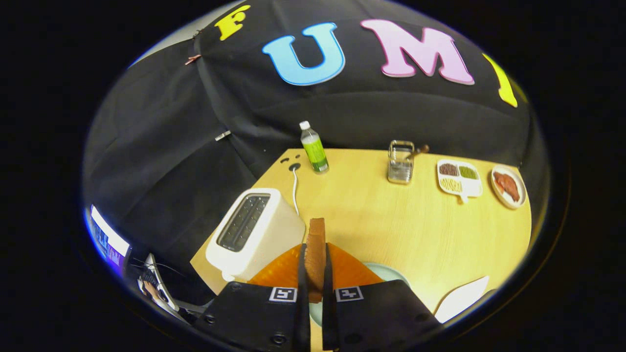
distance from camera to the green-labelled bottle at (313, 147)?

Approx. 514 millimeters

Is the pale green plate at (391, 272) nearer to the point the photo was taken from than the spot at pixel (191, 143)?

Yes

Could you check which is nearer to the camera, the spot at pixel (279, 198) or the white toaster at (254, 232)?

The white toaster at (254, 232)

